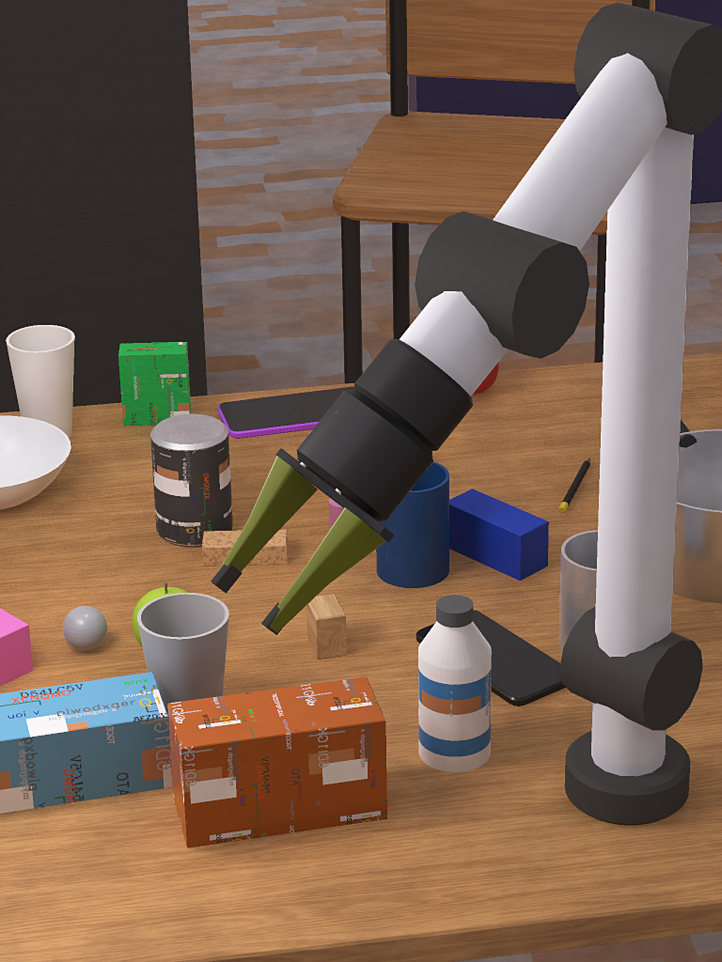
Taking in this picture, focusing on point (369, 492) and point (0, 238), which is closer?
point (369, 492)

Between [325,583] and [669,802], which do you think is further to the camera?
[669,802]

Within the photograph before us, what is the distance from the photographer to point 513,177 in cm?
368.1

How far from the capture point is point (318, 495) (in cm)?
245.0

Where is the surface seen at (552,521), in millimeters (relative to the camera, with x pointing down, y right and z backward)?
(40, 186, -2393)

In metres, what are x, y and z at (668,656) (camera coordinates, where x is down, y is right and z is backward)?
(0.134, 0.235, -1.885)

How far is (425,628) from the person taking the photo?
2200mm

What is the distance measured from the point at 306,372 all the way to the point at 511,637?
202.7cm

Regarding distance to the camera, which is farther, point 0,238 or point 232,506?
point 0,238

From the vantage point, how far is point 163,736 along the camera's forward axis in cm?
197.6

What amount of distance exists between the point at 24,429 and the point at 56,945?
805mm

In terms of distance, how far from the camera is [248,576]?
90.85 inches

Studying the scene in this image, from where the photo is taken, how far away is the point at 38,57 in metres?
3.578

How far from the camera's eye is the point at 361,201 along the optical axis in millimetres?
3602

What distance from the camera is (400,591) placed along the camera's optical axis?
2.277 m

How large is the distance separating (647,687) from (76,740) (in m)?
0.454

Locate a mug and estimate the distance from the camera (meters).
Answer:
(418,535), 2.257 meters

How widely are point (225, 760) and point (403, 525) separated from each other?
42.3 cm
